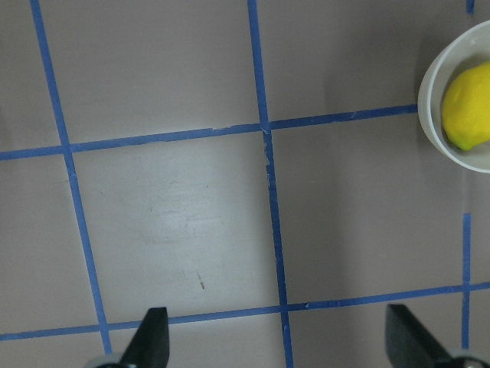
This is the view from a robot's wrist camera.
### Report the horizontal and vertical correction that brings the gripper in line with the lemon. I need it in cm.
right: 21.4 centimetres; up: 12.2 centimetres

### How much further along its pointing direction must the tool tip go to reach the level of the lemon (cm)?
~22.3 centimetres

